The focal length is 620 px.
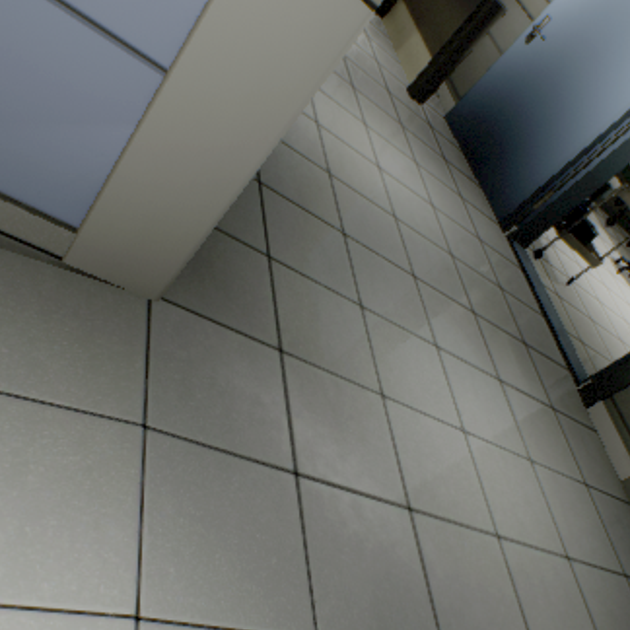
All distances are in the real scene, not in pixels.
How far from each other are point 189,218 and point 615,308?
5.63m

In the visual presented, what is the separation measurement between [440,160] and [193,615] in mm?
4502

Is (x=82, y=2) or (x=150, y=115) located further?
(x=150, y=115)

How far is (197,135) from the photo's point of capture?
157cm

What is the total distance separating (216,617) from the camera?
52.4 inches

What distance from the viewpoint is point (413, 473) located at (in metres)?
2.23

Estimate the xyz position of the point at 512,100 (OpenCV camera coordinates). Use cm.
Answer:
(158, -166, 549)

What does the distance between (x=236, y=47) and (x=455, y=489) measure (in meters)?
1.69

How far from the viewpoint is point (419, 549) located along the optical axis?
1973 mm

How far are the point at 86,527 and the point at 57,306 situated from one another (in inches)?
25.7

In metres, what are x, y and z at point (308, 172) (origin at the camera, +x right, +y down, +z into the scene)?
(-0.04, -0.68, 3.32)

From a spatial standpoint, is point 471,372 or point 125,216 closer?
point 125,216

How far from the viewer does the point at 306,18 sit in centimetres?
143

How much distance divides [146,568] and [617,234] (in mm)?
9437

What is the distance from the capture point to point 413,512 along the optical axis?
2.08m

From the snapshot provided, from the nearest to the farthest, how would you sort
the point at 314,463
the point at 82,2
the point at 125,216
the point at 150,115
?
the point at 82,2
the point at 150,115
the point at 125,216
the point at 314,463

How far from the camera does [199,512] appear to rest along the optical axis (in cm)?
150

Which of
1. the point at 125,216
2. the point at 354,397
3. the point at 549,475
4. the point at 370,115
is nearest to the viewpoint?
the point at 125,216

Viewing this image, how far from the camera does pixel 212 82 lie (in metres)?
1.49

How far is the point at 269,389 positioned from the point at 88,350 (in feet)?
1.96

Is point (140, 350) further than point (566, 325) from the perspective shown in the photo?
No

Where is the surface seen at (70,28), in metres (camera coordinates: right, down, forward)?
(-0.51, -0.58, 1.40)

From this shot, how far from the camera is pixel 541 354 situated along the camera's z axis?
13.1ft
